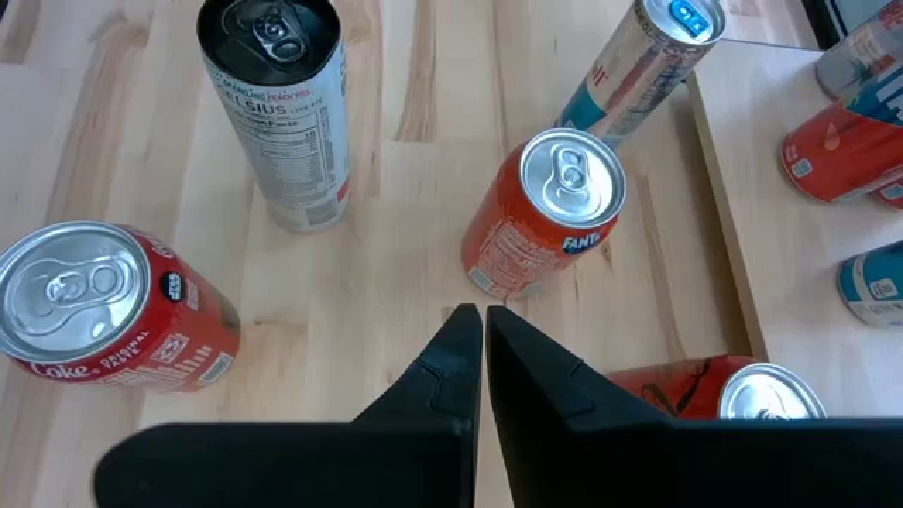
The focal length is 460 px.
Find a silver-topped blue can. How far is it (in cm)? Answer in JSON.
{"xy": [669, 30], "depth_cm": 25.1}
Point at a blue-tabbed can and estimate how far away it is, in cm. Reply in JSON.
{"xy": [869, 274], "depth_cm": 29.6}
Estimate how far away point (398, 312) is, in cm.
30.6
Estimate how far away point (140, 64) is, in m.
0.336
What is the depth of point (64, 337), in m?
0.163
